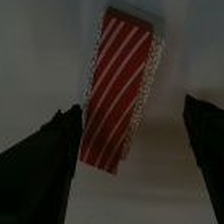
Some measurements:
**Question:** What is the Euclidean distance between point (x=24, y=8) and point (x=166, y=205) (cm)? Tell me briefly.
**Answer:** It comes to 15.5 centimeters.

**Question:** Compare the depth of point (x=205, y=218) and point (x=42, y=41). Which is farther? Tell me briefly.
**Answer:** That's point (x=205, y=218).

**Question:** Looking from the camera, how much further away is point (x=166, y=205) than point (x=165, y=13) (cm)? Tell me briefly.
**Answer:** The gap is 6.5 centimeters.

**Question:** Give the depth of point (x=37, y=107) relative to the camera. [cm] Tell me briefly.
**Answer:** It's about 19.0 centimeters away.

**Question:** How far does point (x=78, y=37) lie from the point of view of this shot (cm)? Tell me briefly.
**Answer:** The depth is 16.0 centimeters.

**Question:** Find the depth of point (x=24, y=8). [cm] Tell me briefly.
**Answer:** Maybe 16.0 centimeters.

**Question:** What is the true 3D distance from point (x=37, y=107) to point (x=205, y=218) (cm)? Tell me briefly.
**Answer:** Roughly 14.8 centimeters in a straight line.

